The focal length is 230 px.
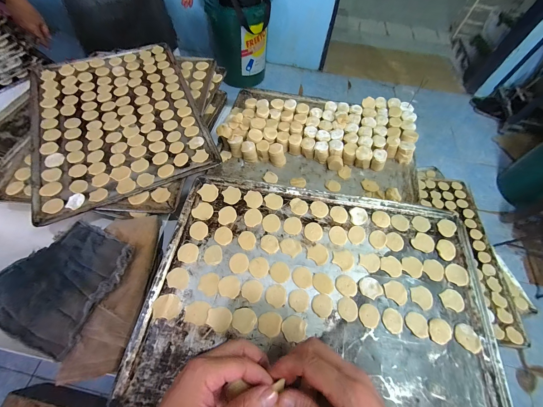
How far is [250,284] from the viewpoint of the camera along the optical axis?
0.330 m

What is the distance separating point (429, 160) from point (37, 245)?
2002 millimetres

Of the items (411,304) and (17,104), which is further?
(17,104)

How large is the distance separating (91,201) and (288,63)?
2110 millimetres

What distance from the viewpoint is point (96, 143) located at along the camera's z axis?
0.468 metres

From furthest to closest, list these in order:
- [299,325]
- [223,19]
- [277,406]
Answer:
[223,19]
[299,325]
[277,406]

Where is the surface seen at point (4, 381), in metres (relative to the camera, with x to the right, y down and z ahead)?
(-1.048, 0.700, 0.895)

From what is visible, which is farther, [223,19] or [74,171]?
[223,19]

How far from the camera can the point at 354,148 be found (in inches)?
19.41

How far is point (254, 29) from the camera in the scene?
1.516 metres

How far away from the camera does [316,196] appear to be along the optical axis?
1.309 feet

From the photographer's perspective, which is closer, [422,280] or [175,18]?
[422,280]

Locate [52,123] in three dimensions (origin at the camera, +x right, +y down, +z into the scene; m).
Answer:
(-0.465, -0.169, 0.484)

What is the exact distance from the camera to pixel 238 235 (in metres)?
0.366

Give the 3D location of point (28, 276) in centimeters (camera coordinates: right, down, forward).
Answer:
(-37.9, 11.5, 35.6)

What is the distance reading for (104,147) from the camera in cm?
46.5

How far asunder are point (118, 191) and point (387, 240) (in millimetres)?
472

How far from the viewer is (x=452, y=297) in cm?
32.9

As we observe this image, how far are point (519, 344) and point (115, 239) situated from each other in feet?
2.770

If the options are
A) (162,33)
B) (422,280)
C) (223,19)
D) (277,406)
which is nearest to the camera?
(277,406)

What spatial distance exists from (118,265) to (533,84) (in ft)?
8.450

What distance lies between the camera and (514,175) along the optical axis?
54.39 inches

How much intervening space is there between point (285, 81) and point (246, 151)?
1.733 m
